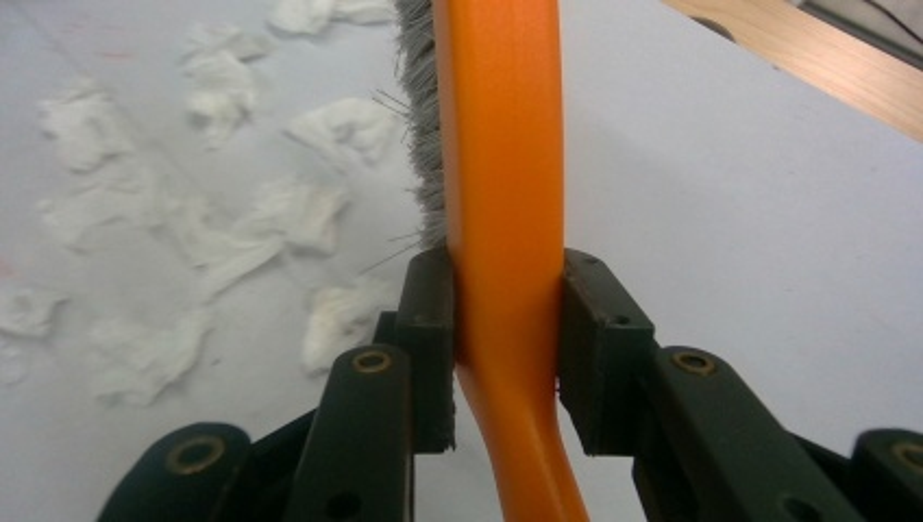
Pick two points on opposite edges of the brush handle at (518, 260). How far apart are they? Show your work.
Real size ≈ 2.1 cm
Edge pixels: (456, 264), (563, 258)
Size in pixels = sqrt((563 - 456)^2 + (264 - 258)^2) = 107 px
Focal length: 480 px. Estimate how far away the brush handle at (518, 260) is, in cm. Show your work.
Distance from the camera = focal length * real size / size in pixels = 480 * 2.1 / 107 = 9.4 cm
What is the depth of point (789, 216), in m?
0.247
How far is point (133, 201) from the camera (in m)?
0.233
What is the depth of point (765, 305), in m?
0.224
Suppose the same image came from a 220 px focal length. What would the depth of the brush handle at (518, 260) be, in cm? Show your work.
Distance from the camera = focal length * real size / size in pixels = 220 * 2.1 / 107 = 4.3 cm
